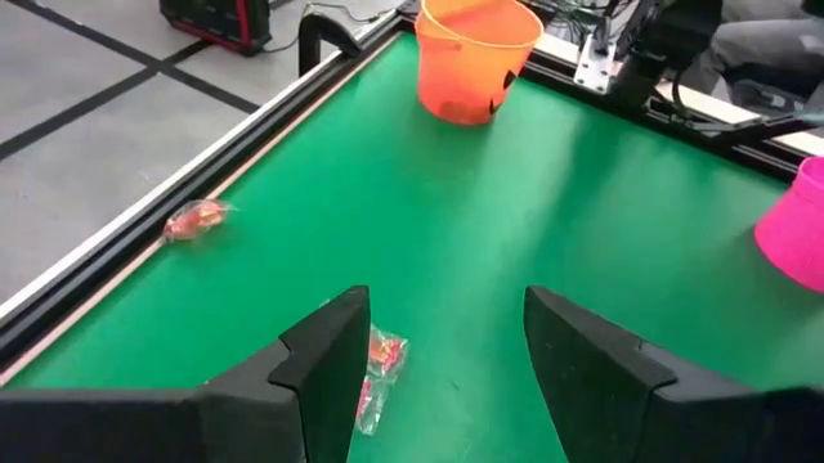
Measure how far the single red candy is from the gripper's fingertips. I need it in cm. Use a full sentence.
Measured from the fingertips, the single red candy is 32.0 centimeters away.

